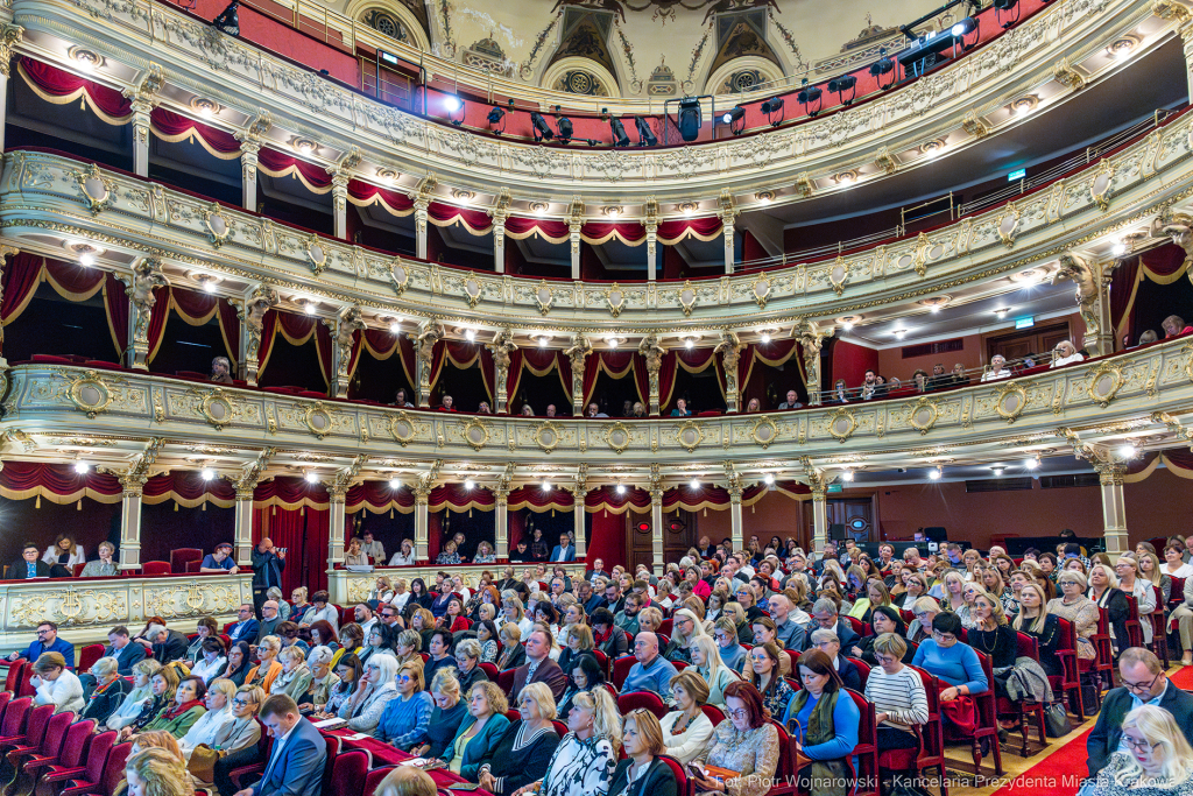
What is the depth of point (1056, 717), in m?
5.92
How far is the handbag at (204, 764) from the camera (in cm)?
482.8
